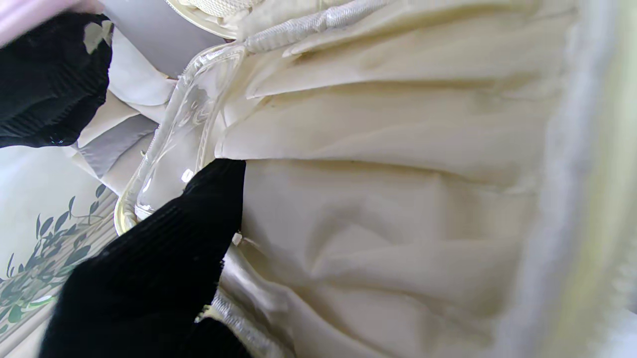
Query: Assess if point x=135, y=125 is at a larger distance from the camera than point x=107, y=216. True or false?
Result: True
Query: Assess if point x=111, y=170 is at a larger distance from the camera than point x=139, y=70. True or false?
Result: False
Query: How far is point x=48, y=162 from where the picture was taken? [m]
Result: 0.710
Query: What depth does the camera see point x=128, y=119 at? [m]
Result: 0.747
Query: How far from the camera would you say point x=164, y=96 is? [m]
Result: 0.778
